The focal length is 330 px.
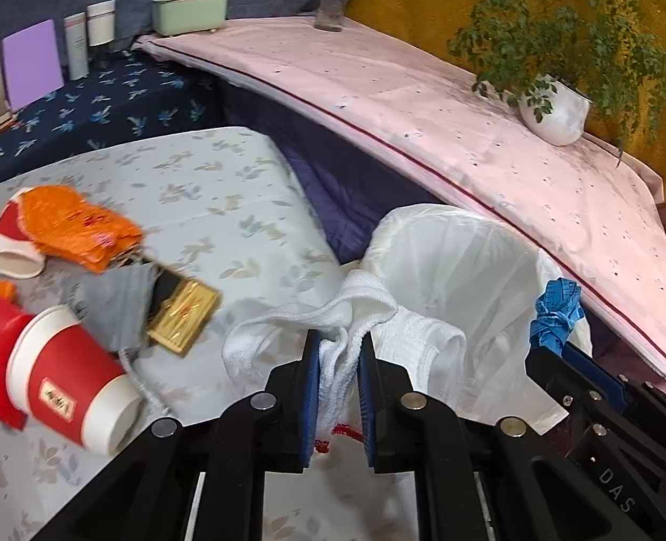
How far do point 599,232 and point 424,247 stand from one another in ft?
0.948

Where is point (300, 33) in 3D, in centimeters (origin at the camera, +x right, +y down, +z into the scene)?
(-9.4, -66.3, 73.9)

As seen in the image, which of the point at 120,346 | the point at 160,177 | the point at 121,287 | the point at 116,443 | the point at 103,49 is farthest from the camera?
the point at 103,49

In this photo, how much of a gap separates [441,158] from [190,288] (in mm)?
309

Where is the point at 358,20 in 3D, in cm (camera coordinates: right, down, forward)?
(8.9, -89.1, 91.7)

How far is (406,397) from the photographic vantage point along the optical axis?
0.077m

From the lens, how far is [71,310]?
19.1 centimetres

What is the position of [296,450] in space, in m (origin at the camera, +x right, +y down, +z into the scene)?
(-0.008, 0.040, 0.064)

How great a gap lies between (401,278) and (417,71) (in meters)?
0.541

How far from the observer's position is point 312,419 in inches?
3.09

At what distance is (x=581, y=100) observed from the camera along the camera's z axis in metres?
0.451

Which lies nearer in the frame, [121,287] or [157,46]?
[121,287]

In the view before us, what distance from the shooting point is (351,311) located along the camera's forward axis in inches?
4.33

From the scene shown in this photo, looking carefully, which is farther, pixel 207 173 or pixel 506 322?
pixel 506 322

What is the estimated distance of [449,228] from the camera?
34.9cm

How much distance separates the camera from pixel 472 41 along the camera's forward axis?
0.507 m

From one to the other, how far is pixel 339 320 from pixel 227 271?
169 mm

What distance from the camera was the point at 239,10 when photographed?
77.8 centimetres

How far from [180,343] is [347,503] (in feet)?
0.482

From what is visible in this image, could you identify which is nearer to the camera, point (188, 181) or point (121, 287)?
point (121, 287)

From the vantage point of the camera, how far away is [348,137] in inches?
15.94

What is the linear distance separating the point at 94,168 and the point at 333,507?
1.361 feet

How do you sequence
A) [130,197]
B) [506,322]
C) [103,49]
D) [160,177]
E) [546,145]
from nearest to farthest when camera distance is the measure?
[130,197] < [160,177] < [506,322] < [546,145] < [103,49]
